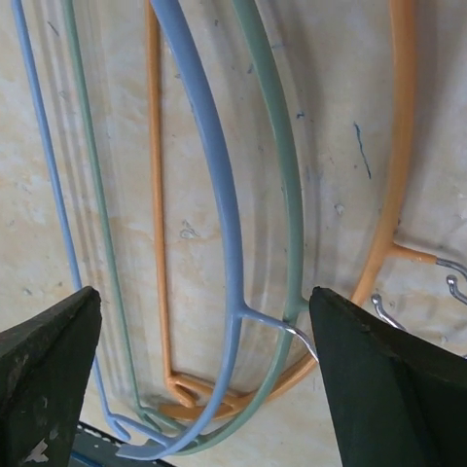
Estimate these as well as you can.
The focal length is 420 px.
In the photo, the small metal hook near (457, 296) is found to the right of the gripper.
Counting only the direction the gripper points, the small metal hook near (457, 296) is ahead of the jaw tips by 10 millimeters.
